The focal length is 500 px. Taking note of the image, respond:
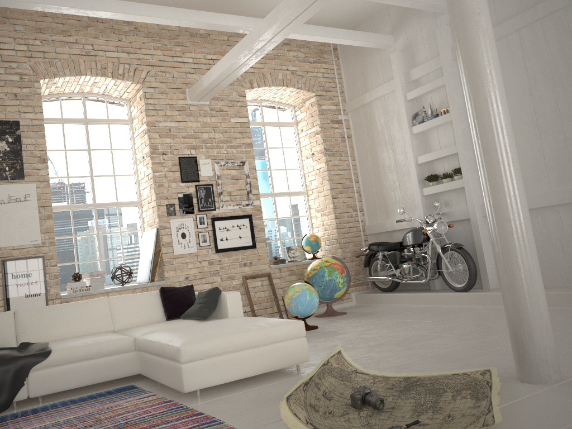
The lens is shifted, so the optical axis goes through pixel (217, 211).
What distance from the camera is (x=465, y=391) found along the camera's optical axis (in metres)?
2.99

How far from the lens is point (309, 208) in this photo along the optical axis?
9151mm

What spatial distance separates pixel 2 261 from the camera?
20.1 ft

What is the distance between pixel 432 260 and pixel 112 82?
17.5 feet

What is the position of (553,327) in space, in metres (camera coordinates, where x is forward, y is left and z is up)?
(4.59, -3.09, -1.07)

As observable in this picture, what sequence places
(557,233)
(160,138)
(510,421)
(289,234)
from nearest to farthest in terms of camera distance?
(510,421)
(557,233)
(160,138)
(289,234)

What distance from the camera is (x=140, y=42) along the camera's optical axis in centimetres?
743

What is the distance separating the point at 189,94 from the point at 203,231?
2.11 meters

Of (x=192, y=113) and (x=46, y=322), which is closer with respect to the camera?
(x=46, y=322)

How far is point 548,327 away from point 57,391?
12.1 feet

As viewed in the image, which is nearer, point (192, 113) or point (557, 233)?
point (557, 233)

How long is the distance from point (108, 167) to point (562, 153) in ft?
19.7

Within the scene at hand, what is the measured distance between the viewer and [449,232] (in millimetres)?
7367

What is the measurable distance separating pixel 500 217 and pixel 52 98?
6.24 meters

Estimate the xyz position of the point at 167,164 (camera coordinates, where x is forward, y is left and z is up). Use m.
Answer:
(7.31, 0.73, 0.70)

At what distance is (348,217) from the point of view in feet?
28.5

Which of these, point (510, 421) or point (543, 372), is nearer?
point (510, 421)

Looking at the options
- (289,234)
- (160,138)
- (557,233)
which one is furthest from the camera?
(289,234)

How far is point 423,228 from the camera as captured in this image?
7272mm

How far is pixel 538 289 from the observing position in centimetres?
307

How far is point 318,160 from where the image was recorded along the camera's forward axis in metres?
8.83

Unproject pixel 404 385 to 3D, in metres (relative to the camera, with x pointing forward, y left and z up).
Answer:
(3.36, -1.27, -1.17)

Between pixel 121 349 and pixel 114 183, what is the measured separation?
3.61m
